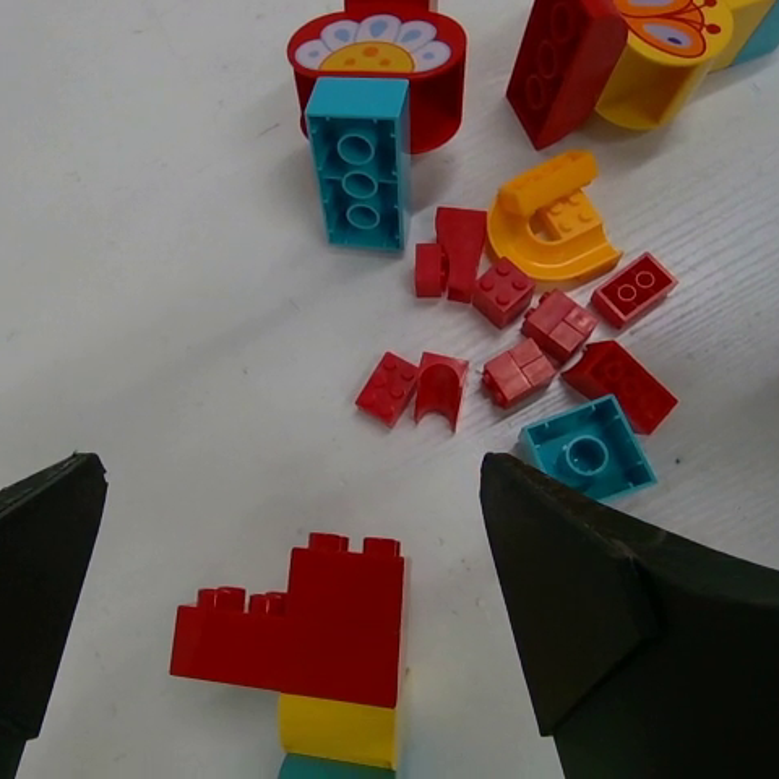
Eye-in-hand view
forward gap from fingertips along the gripper's axis to the red stepped brick located at (521,372) (millimetres)	65
the red stepped brick located at (521,372) left/right of gripper	right
the red block located at (575,39) offset from the gripper tips along pointing direction (millimetres)	142
sideways alignment to the red block located at (575,39) (millimetres; count left as positive)	-94
